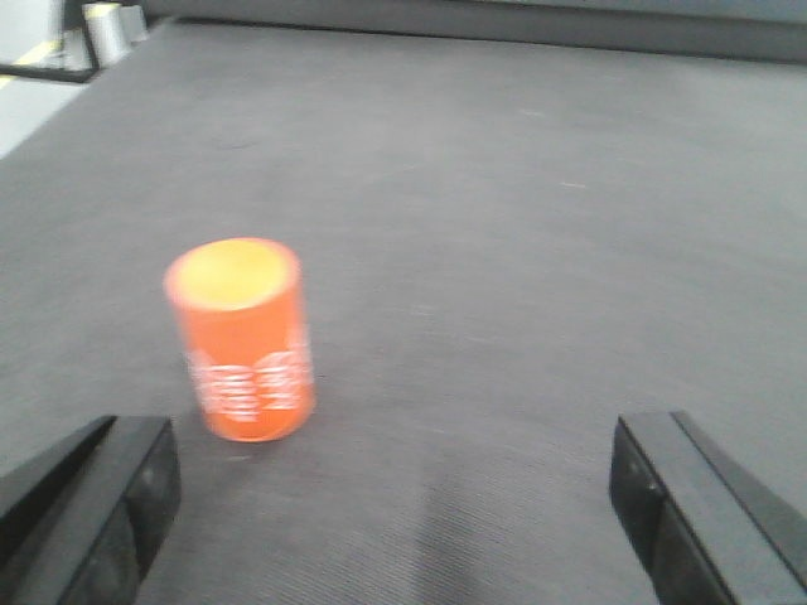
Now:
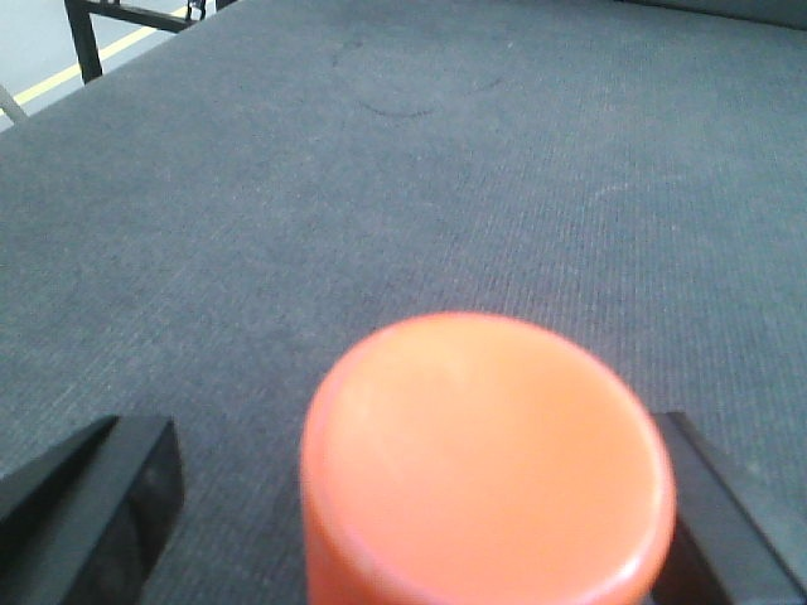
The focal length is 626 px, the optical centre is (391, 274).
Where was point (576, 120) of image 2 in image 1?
[355, 134]
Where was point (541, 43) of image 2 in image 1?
[337, 78]
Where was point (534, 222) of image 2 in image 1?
[322, 204]
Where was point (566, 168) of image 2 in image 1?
[345, 167]
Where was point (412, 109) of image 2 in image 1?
[245, 141]
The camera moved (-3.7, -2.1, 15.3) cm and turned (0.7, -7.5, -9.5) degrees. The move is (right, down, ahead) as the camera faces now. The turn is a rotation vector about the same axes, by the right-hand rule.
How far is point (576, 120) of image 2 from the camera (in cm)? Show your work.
Same point in image 1: (355, 134)
Lens distortion: small
Without the rotation = (355, 134) rotated by (-0.7, 7.5, 9.5) degrees = (460, 144)
Disparity in x = 460 − 576 = -116 px
Pixels from centre = 460 − 391 = 69 px
Depth = (focal length × move right − pixels from centre × move ahead) ÷ disparity = (626 × (-3.7) − 69 × 15.3) ÷ (-116) = (-2316.2 − 1055.7) ÷ (-116) = -3371.9 ÷ (-116) = 29.1 cm
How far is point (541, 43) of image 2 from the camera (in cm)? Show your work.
Same point in image 1: (337, 78)
Lens distortion: small
Without the rotation = (337, 78) rotated by (-0.7, 7.5, 9.5) degrees = (451, 87)
Disparity in x = 451 − 541 = -90 px
Pixels from centre = 451 − 391 = 60 px
Depth = (focal length × move right − pixels from centre × move ahead) ÷ disparity = (626 × (-3.7) − 60 × 15.3) ÷ (-90) = (-2316.2 − 918) ÷ (-90) = -3234.2 ÷ (-90) = 35.9 cm
